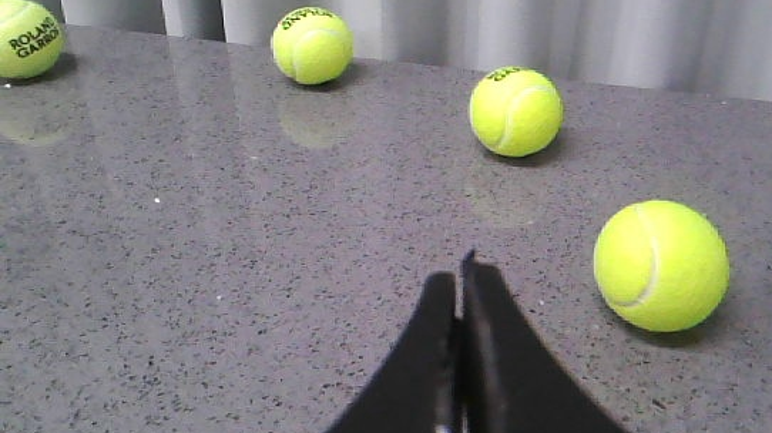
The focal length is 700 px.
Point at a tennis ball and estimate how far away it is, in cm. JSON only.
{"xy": [660, 251], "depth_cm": 34.6}
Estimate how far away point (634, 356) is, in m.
0.356
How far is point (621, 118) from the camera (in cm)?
58.8
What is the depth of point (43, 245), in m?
0.415
